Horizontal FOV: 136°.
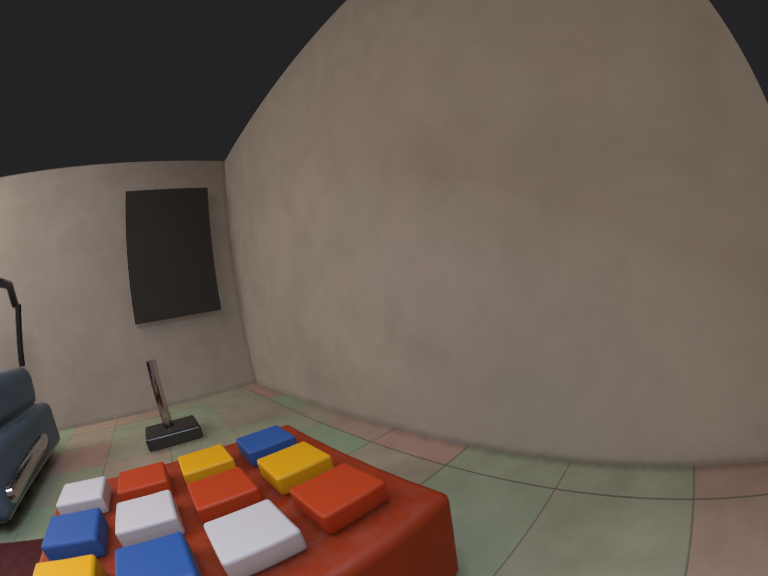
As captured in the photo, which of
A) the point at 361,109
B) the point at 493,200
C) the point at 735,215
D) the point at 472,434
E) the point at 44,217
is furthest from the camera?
the point at 44,217

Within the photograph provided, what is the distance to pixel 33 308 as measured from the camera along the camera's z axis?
5.895ft

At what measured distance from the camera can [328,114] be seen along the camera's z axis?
1.780 meters

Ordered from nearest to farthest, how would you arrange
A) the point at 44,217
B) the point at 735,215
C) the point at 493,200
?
1. the point at 735,215
2. the point at 493,200
3. the point at 44,217

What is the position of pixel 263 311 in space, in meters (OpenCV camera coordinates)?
(-1.134, 0.221, 2.886)

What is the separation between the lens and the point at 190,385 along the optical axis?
9.481 ft

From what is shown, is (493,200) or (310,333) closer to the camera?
(493,200)

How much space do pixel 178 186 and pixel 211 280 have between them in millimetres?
1177

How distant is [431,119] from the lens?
1.257m

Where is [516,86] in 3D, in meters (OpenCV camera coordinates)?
(0.486, -0.739, 0.954)

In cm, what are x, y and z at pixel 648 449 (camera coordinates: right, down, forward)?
(91.5, 55.9, 74.9)

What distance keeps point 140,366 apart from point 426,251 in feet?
10.021

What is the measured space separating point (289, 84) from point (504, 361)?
7.942ft

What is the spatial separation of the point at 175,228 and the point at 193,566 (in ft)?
11.047

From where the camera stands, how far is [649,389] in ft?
2.495

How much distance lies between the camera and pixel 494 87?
1.017 metres

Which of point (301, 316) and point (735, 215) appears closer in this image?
point (735, 215)

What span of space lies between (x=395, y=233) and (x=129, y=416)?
316.6 centimetres

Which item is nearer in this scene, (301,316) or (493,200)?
(493,200)

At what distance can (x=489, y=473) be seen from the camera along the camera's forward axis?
107.8 cm

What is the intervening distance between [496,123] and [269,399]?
8.946 feet

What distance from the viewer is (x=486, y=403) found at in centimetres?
125.4

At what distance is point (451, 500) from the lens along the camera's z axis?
38.04 inches
